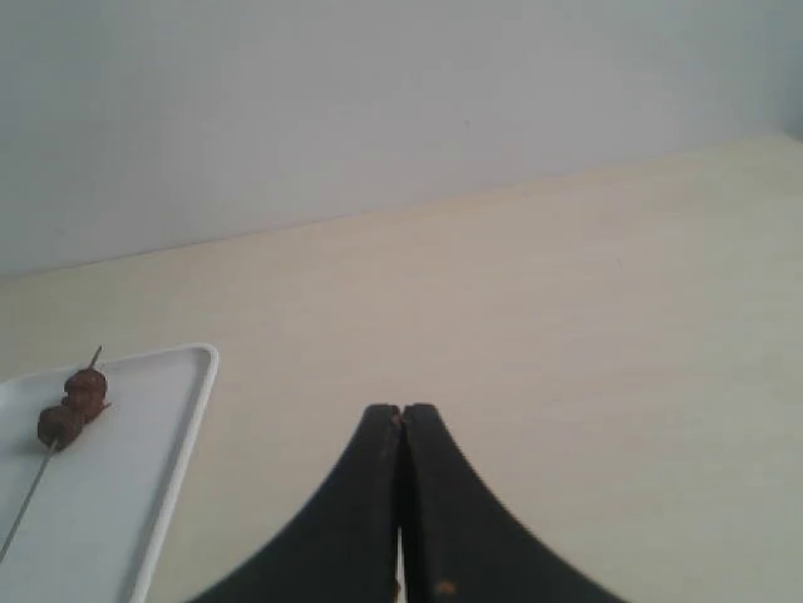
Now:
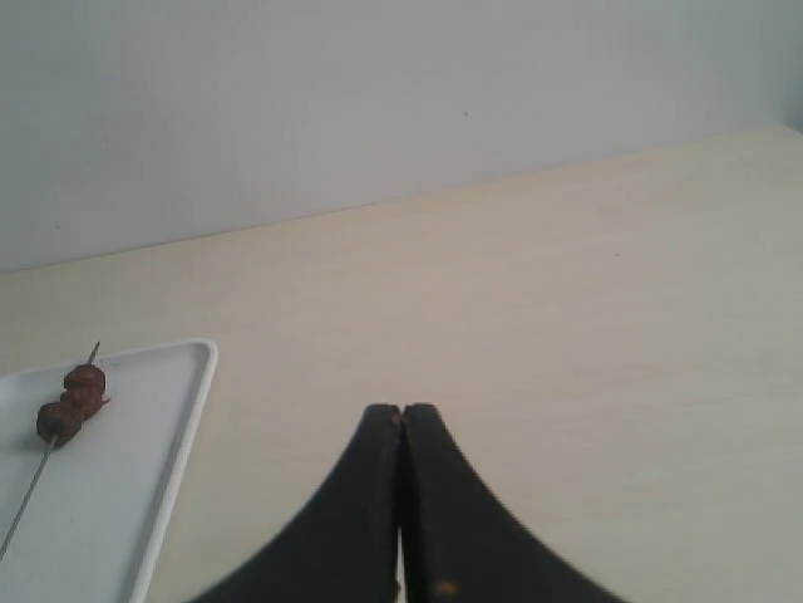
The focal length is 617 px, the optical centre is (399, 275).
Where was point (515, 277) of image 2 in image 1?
[515, 281]
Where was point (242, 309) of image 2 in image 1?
[243, 314]
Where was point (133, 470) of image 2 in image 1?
[134, 473]
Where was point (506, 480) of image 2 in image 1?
[506, 482]
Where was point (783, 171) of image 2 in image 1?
[781, 177]
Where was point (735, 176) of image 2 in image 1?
[734, 182]
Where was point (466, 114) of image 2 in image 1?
[466, 121]
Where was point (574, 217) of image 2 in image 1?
[573, 223]
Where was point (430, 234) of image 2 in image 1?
[431, 240]
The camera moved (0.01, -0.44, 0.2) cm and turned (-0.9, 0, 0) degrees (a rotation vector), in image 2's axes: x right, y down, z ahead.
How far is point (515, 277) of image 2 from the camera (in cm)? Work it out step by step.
In image 1: (515, 281)
Lens distortion: small
With the camera's turn undone = (515, 281) rotated by (0.9, 0, 0) degrees = (515, 271)
Shift in y = 271 − 277 = -6 px, too small to triangulate
Depth by eye ≈ 51.2 cm
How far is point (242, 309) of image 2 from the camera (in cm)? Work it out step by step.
In image 1: (243, 314)
Lens distortion: small
With the camera's turn undone = (243, 314) rotated by (0.9, 0, 0) degrees = (243, 304)
Shift in y = 304 − 309 = -5 px, too small to triangulate
Depth by eye ≈ 54.6 cm
